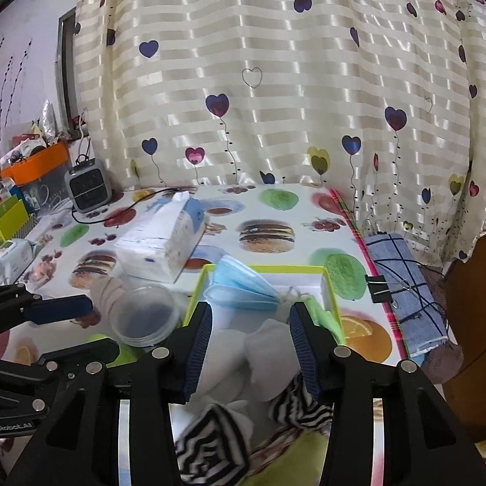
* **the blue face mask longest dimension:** 8.1 cm
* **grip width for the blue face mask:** 4.5 cm
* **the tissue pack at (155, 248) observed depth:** 26.5 cm
